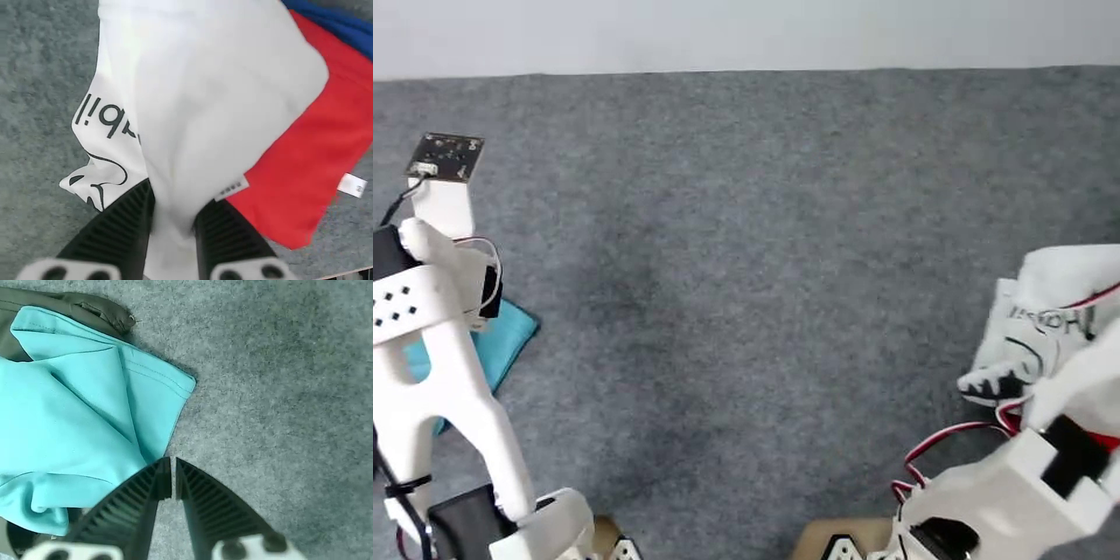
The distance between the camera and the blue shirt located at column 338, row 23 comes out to 8 inches.
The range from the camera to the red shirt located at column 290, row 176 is 9 inches.
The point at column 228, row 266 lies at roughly 3 inches from the camera.
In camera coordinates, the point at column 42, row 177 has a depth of 9 inches.
